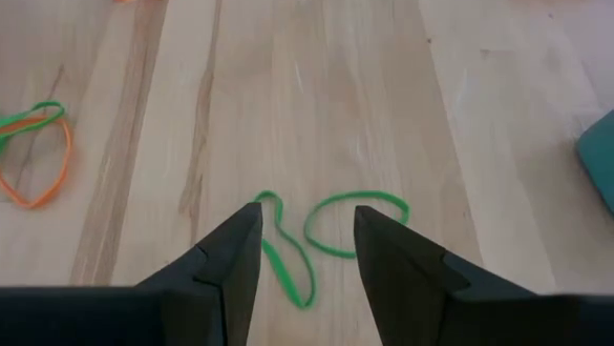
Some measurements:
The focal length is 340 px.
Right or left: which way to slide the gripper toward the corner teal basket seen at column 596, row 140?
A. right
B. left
A
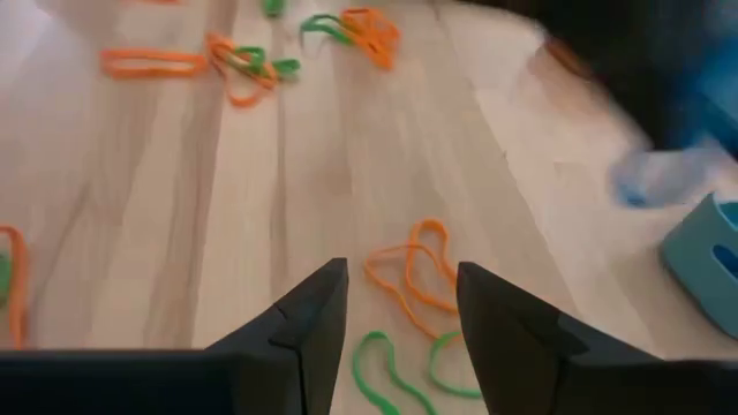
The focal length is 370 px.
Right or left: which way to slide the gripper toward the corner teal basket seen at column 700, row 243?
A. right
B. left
A
